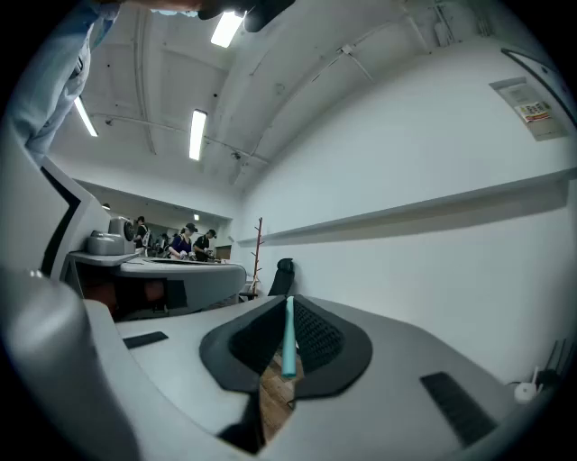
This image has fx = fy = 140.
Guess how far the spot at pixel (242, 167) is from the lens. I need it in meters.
2.77
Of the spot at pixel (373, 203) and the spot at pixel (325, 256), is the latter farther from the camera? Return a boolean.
true
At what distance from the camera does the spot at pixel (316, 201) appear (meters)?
1.37
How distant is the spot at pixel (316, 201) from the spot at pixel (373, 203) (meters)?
0.59
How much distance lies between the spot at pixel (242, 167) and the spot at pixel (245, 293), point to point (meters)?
2.53
